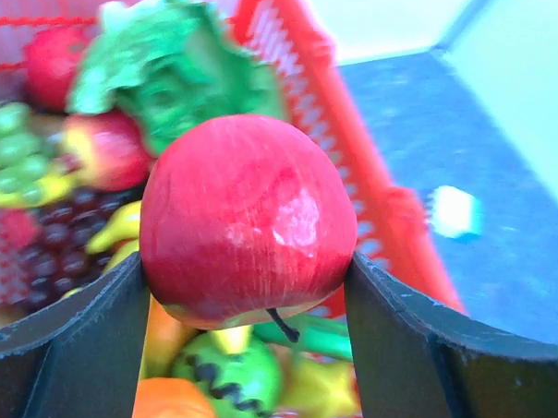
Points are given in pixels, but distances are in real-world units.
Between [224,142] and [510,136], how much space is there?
0.818 metres

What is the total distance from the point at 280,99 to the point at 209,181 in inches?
11.33

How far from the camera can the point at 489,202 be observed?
670mm

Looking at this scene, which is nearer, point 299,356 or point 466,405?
point 466,405

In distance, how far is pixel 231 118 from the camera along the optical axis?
5.12 inches

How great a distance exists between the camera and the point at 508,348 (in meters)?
0.066

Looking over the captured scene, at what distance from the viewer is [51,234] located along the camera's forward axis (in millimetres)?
302

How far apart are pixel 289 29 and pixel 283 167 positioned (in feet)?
0.962

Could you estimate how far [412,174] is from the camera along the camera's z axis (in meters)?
0.645

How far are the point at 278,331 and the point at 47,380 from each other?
256 millimetres

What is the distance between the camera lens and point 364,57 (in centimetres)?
74.7

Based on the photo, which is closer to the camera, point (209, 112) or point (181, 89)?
point (181, 89)

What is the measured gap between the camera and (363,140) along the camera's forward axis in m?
0.315

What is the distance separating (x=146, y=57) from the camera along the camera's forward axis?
0.859 ft

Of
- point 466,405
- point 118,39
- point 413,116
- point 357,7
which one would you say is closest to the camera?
point 466,405

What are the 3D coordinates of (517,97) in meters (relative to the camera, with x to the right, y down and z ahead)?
(0.445, -0.209, 0.771)

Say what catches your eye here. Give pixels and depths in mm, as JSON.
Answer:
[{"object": "red apple", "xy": [247, 219], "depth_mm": 109}]

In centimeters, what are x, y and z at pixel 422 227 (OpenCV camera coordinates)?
(9.8, 1.3, 28.1)
